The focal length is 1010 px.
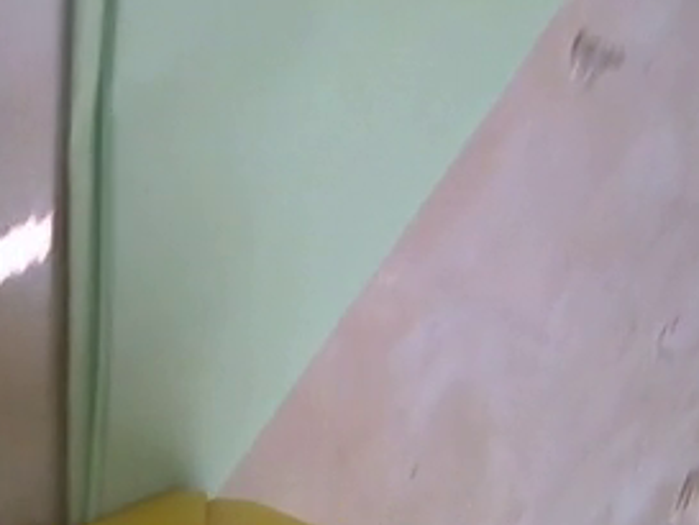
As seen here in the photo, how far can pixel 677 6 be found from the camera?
0.137 m

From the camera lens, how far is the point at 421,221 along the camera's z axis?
0.109 m

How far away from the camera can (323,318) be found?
0.333ft

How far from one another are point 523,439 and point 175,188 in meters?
0.073

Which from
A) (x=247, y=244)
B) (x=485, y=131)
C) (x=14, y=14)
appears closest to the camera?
(x=14, y=14)

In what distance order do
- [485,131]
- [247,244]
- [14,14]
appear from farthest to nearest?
[485,131], [247,244], [14,14]

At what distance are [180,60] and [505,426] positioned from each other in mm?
73

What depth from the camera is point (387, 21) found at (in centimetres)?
9.6

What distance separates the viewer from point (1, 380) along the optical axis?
0.247 feet

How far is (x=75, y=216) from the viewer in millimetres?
76

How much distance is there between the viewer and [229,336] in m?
0.092

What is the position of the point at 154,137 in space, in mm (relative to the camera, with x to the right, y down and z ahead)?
(-16, -10, 79)

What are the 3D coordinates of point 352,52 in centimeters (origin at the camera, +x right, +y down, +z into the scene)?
(0.0, -2.0, 9.4)

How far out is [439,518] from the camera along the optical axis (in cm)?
12.8

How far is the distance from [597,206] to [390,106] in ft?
0.151

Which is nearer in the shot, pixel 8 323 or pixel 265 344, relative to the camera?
pixel 8 323

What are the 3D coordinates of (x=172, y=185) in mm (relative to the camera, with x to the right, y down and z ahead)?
(-15, -6, 82)

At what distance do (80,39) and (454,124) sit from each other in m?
0.048

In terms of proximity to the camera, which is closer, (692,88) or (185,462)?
(185,462)

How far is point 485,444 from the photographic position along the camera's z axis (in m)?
0.132

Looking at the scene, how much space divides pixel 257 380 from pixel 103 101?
34 mm

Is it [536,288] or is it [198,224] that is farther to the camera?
[536,288]

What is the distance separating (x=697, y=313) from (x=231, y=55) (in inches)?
4.34
